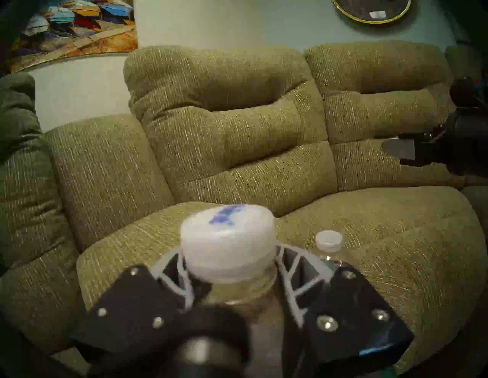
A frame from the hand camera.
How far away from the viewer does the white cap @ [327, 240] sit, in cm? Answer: 18.1
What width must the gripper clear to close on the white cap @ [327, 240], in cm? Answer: 2.6
